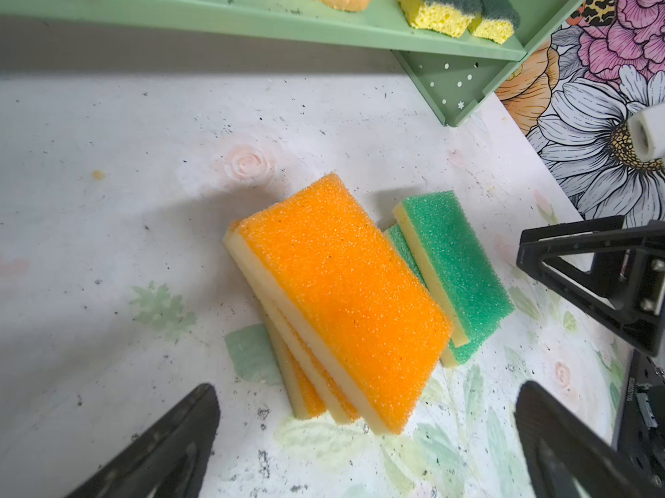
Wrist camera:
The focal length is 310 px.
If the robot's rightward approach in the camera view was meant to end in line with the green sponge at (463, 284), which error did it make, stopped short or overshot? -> stopped short
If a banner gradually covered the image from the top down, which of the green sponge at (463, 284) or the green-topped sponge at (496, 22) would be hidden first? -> the green-topped sponge
